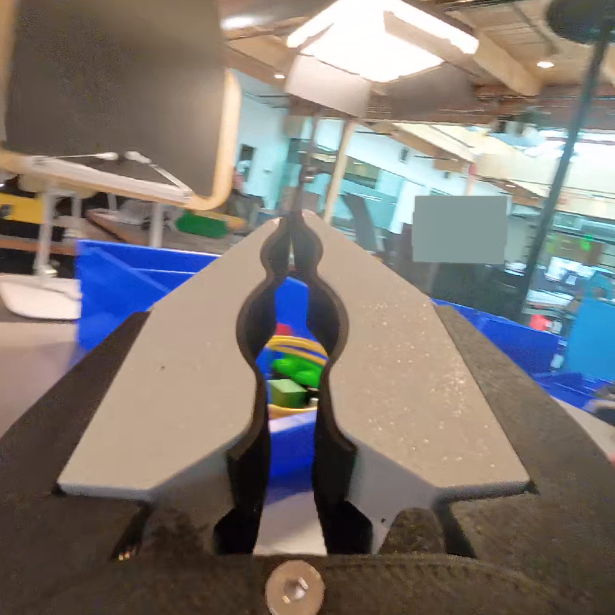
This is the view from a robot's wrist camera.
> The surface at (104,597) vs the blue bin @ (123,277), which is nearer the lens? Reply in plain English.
Between the surface at (104,597) and the blue bin @ (123,277), the one that comes first in depth is the surface at (104,597).
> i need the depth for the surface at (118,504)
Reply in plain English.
The camera depth at the surface at (118,504) is 6.4 centimeters.
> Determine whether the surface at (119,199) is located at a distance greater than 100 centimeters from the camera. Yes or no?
Yes
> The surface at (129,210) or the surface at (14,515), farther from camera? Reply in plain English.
Of the surface at (129,210) and the surface at (14,515), the more distant from the viewpoint is the surface at (129,210).
